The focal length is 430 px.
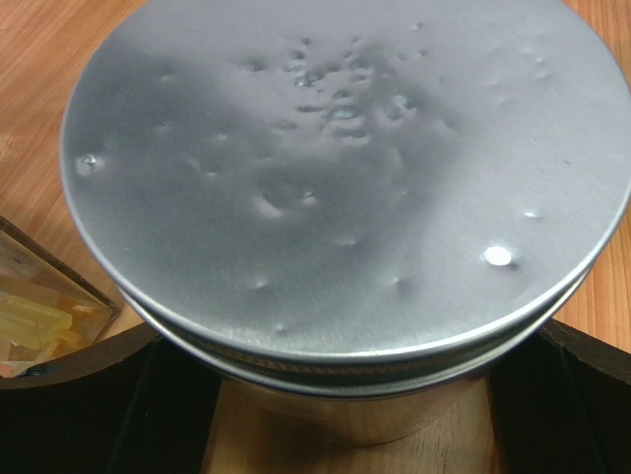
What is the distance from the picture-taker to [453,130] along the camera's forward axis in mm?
59

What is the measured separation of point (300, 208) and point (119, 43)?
0.044 meters

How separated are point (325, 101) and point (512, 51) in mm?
31

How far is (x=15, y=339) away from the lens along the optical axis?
0.489 feet

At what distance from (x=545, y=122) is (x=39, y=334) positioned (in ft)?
0.528

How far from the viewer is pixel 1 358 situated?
14.7 cm

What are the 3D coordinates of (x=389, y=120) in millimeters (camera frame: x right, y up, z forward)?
(11, 17, 62)

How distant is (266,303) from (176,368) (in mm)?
39

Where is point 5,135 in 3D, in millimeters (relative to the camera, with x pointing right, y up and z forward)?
(-143, 47, 213)

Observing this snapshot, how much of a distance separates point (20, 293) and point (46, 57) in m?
0.150

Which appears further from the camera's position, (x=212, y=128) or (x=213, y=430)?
(x=213, y=430)

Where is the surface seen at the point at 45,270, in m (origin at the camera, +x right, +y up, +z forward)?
(-0.077, -0.010, 0.131)

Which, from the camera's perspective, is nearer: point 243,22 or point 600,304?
point 243,22

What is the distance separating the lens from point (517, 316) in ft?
0.152

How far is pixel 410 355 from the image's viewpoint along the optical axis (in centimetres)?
4.6

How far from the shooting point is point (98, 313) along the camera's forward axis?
15.4cm

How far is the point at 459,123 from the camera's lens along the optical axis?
0.060 metres

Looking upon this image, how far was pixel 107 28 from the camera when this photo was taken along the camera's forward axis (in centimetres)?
25.0

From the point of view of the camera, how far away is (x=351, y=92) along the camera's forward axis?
0.065 m

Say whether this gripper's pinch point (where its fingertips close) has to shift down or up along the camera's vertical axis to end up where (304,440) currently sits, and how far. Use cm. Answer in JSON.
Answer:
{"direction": "down", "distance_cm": 4.2}

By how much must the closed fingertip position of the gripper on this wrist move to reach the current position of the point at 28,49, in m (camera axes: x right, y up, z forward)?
(-0.168, 0.121, 0.097)

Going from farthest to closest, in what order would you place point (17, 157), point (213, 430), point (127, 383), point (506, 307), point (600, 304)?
point (17, 157), point (600, 304), point (213, 430), point (127, 383), point (506, 307)

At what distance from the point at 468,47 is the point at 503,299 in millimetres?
43

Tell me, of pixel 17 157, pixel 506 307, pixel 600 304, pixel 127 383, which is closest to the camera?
pixel 506 307

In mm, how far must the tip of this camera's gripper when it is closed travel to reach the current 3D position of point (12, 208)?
150

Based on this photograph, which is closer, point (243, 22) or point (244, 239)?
point (244, 239)

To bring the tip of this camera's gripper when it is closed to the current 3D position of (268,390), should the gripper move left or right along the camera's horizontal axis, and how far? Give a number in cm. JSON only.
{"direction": "left", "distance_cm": 2.1}
